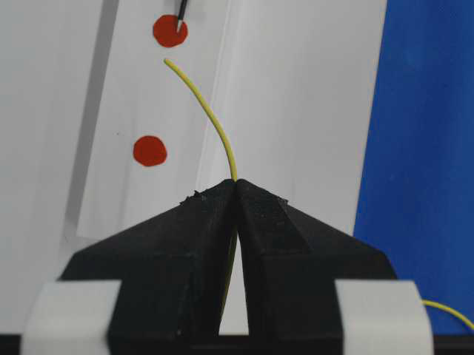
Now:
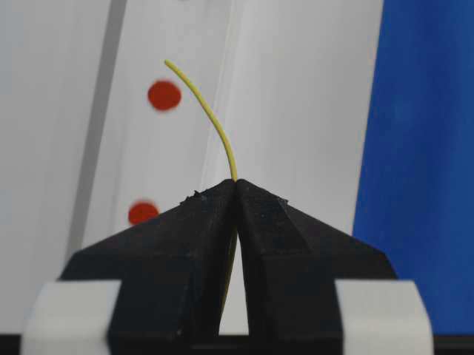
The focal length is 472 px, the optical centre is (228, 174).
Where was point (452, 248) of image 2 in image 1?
[462, 193]
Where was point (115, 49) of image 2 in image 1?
out of view
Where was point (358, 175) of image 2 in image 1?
[367, 119]
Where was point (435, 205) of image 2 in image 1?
[445, 150]
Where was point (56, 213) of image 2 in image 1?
[59, 153]
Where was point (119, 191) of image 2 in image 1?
[124, 127]
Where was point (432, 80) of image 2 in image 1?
[444, 23]
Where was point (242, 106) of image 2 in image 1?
[250, 47]
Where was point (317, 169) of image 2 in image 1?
[325, 112]
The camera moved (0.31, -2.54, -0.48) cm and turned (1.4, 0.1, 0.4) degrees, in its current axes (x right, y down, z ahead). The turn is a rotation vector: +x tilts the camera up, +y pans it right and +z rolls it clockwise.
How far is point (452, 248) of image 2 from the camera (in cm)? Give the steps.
Same point in image 1: (462, 193)
Lens distortion: small
Corrected for the turn = (462, 193) rotated by (-1.4, -0.1, -0.4) degrees = (461, 203)
Shift in y = 203 − 248 = -45 px
Pixels from centre = 203 − 174 = 29 px
Depth = (focal length × move down − pixels from centre × move ahead) ÷ shift = (472 × (-2.54) − 29 × (-0.48)) ÷ (-45) = (-1198.88 − (-13.92)) ÷ (-45) = -1184.96 ÷ (-45) = 26.3 cm
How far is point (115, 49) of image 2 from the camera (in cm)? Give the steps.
Same point in image 1: out of view, so can't triangulate
Estimated depth ≈ 25.5 cm
